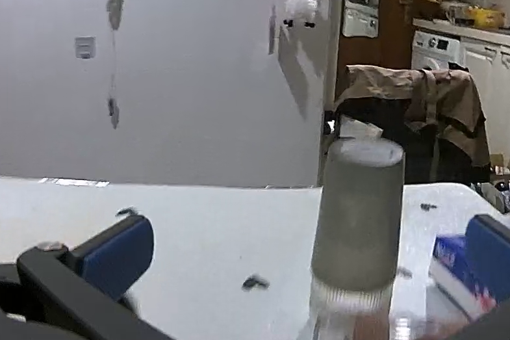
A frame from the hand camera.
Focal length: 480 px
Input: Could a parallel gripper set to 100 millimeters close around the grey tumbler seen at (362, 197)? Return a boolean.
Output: true
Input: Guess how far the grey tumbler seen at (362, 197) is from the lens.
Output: 35.4 centimeters
